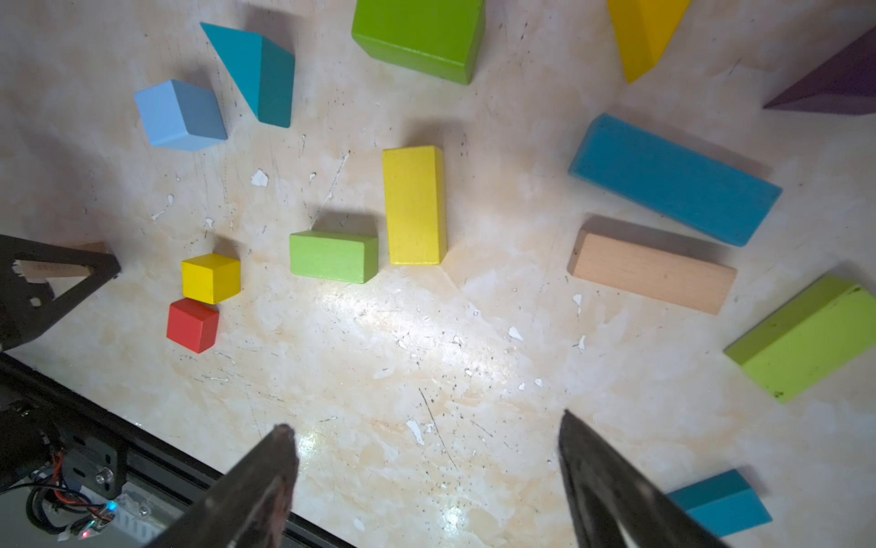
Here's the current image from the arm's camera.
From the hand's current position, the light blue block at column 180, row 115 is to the left.
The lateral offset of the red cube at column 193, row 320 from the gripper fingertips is 18.0 cm to the left.
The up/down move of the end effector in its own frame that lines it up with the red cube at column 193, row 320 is 5.1 cm down.
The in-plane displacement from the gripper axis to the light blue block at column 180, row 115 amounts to 14.9 cm to the left and 8.1 cm up.
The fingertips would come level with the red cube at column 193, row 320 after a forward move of 12.7 cm.
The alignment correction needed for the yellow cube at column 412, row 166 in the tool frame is 1.0 cm to the left and 5.9 cm up.
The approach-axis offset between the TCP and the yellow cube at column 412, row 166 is 10.4 cm.
